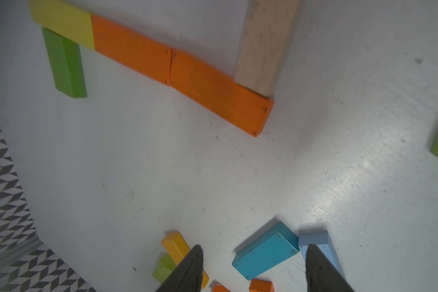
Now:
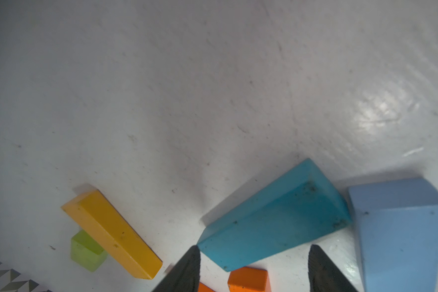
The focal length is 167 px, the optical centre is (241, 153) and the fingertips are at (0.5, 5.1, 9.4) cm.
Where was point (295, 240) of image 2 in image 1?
[278, 260]
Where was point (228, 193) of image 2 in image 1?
[247, 236]
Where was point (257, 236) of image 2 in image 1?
[261, 258]
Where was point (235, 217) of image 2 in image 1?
[250, 248]
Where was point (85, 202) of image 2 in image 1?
[174, 239]
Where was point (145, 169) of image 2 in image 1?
[206, 222]
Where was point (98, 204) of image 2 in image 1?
[179, 240]
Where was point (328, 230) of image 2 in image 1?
[290, 254]
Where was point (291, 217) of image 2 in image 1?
[274, 247]
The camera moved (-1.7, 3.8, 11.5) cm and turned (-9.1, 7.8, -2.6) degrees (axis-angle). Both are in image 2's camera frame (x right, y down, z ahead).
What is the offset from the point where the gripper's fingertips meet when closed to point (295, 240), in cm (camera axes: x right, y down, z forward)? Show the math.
Same point in image 1: (278, 260)
Lens distortion: small
Without the rotation = (278, 260) rotated by (9.1, -7.8, 2.6) degrees = (249, 225)
Disparity in x = 249 - 295 = -46 px
Pixels from centre = 249 - 241 = 8 px
Depth = (focal length * move right - pixels from centre * move ahead) / disparity = (167 * (-1.7) - 8 * 11.5) / (-46) = (-283.9 - 92) / (-46) = -375.9 / (-46) = 8.2 cm
Right of the camera ≈ 2.6 cm
Down from the camera ≈ 4.0 cm
From the fingertips = (right, down, depth) - fingertips = (2.6, 4.0, 8.2) - (0.5, 5.1, 9.4) = (2.1, -1.1, -1.2) cm
Between the fingers? maybe
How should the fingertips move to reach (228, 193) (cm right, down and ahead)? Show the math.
Same point in image 1: (247, 236)
Lens distortion: small, but non-square pixels can throw off triangulation
Estimated depth ≈ 9.9 cm
Right of the camera = (x - centre x) * depth / focal length = (228 - 241) * 9.9 / 167 = -0.8 cm
Down from the camera = (y - centre y) * depth / focal length = (193 - 153) * 9.9 / 167 = 2.4 cm
From the fingertips = (right, down, depth) - fingertips = (-0.8, 2.4, 9.9) - (0.5, 5.1, 9.4) = (-1.3, -2.7, 0.5) cm
Between the fingers? no
